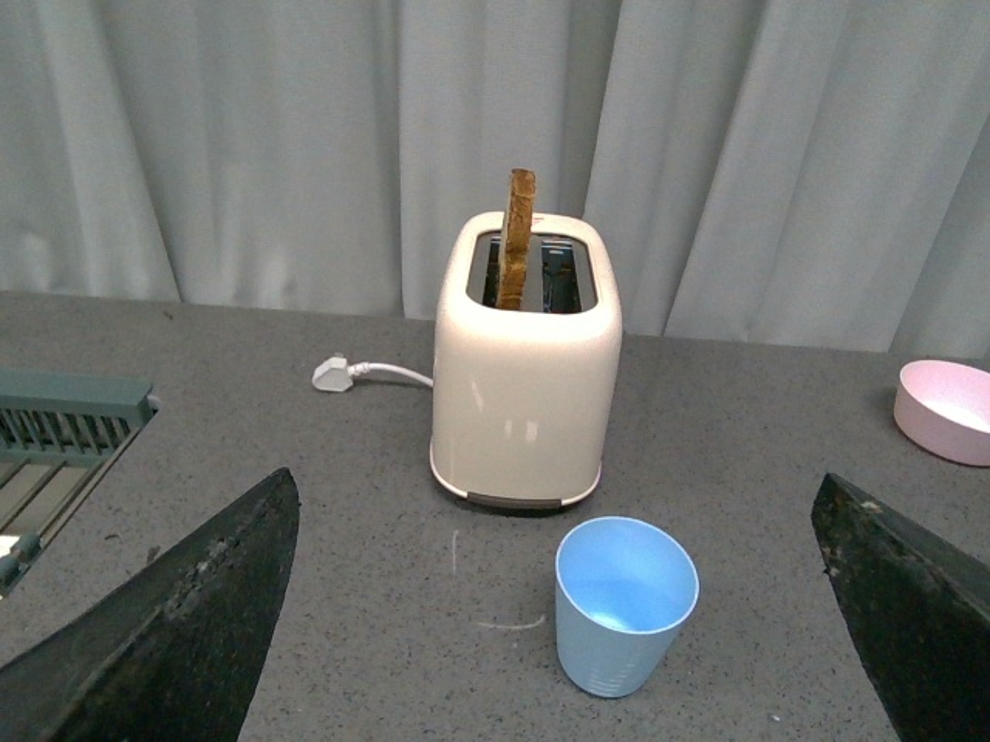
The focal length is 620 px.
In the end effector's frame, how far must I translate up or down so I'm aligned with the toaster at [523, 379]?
Down 13.7 centimeters
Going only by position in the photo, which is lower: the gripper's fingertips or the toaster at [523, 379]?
The gripper's fingertips
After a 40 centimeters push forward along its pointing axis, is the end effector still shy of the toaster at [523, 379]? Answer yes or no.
No
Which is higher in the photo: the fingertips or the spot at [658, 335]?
The spot at [658, 335]
